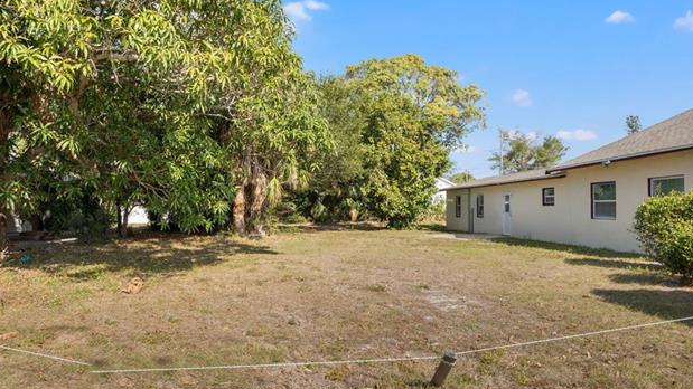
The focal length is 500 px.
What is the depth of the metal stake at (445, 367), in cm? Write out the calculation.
Endpoints: (453, 352), (432, 387)
Real size ≈ 32.1 cm
Size in the image = √((453 - 432)² + (387 - 352)²) = 41 px
Distance = focal length × real size / size in the image = 500 × 32.1 / 41 = 391.5 cm
